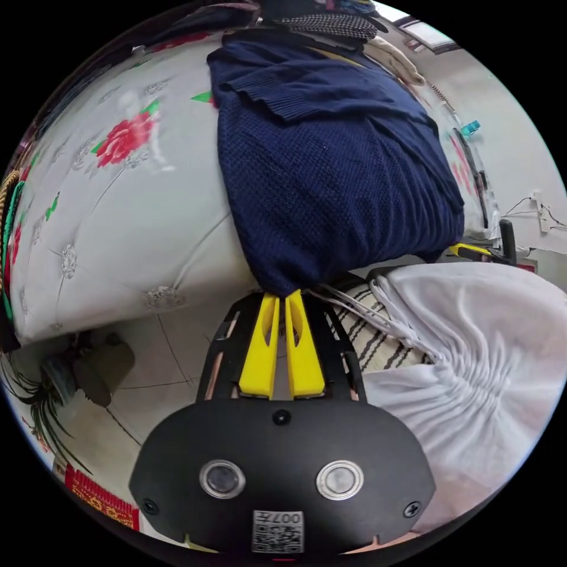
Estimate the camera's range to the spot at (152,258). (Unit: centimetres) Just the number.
10.8
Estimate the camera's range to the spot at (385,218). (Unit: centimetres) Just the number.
16.5
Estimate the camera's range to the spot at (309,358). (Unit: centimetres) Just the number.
7.3
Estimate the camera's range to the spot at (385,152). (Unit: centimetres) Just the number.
15.3
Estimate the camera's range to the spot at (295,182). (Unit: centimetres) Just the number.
12.4
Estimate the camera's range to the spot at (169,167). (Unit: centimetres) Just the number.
10.0
